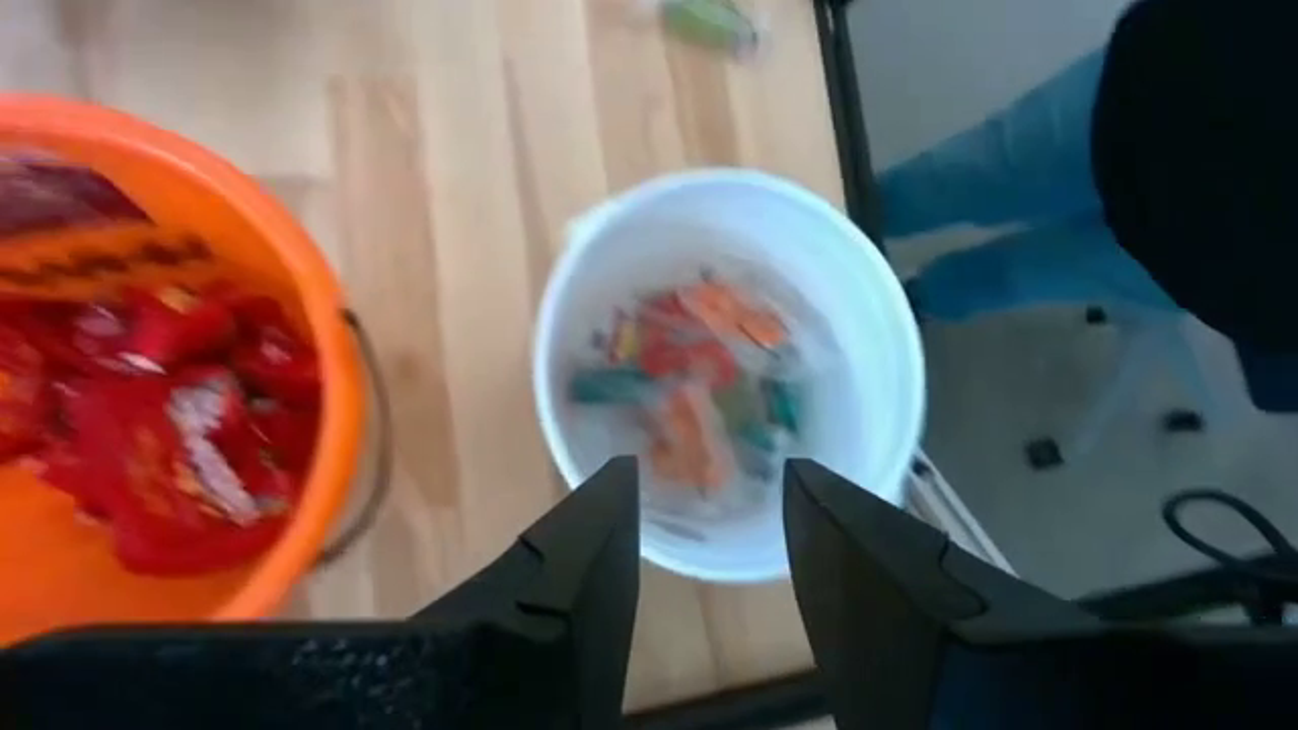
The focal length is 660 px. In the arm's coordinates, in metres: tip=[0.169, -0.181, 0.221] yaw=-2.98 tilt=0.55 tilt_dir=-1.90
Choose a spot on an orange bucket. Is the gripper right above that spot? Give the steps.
Orange bucket: at (224, 250)
Where the gripper would land: (548, 467)
Gap right in the image ~ -0.127 m
Gap up in the image ~ 0.079 m
Image right, in the arm's axes = (cos(yaw), sin(yaw)) = (cos(-2.98), sin(-2.98)) = (-0.987, -0.161)
Image up, in the arm's axes = (-sin(yaw), cos(yaw)) = (0.161, -0.987)
Move = gap right * image right + gap up * image up = -0.127 * (-0.987, -0.161) + 0.079 * (0.161, -0.987) = (0.138, -0.058) m
New position = tip + move = (0.169, -0.181) + (0.138, -0.058) = (0.307, -0.239) m
Length of the move = sqrt(0.138**2 + (-0.058)**2) = 0.150 m
Lined up (within 0.02 m)? 0.150 >= 0.02, so no
